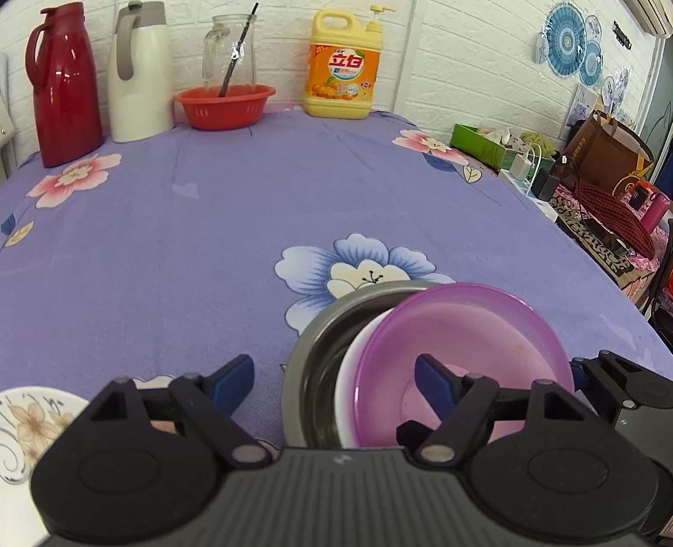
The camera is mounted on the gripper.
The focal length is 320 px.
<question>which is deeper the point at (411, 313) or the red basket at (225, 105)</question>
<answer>red basket at (225, 105)</answer>
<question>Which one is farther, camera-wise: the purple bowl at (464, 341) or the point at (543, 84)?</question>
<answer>point at (543, 84)</answer>
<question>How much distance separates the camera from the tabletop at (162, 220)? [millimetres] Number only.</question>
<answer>270</answer>
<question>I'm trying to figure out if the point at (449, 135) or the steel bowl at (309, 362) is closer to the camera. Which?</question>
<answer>steel bowl at (309, 362)</answer>
